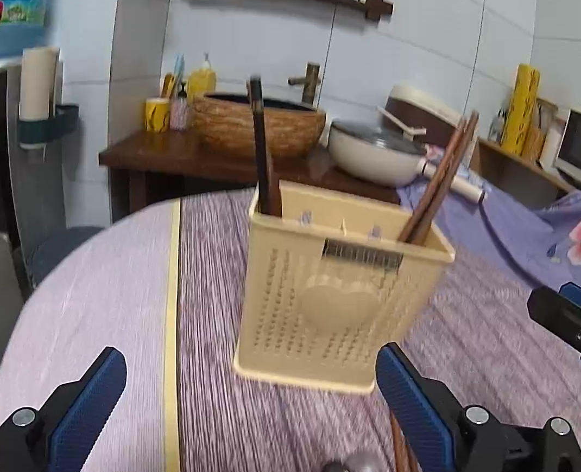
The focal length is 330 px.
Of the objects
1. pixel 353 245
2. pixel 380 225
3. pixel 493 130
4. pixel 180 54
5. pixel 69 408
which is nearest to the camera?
pixel 69 408

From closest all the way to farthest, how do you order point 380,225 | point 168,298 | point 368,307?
point 368,307
point 380,225
point 168,298

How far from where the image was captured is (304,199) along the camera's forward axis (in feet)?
0.863

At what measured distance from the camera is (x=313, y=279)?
0.715 feet

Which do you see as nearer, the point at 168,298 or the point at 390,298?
the point at 390,298

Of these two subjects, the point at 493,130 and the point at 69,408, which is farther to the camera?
the point at 493,130

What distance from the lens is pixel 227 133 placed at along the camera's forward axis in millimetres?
801

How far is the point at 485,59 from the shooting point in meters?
1.062

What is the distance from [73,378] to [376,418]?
0.268 metres

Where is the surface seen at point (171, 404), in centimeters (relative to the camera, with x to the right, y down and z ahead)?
(-9.3, 13.6, 22.9)

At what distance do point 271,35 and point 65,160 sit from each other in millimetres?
807

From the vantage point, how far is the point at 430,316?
406mm

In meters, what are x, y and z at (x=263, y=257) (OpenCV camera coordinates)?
(-0.018, 0.014, 0.213)

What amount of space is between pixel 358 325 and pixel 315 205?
0.326ft

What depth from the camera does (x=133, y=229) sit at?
43.7cm

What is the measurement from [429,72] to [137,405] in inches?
53.17

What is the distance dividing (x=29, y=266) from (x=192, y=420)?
0.774m

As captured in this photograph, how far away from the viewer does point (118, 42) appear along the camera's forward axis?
27.32 inches

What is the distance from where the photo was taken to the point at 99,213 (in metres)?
0.898

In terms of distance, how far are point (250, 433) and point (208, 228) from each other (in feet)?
1.023

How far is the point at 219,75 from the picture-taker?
1.092 meters

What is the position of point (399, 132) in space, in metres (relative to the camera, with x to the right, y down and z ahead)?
(0.334, -0.311, 0.934)

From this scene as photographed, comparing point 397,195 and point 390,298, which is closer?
point 390,298
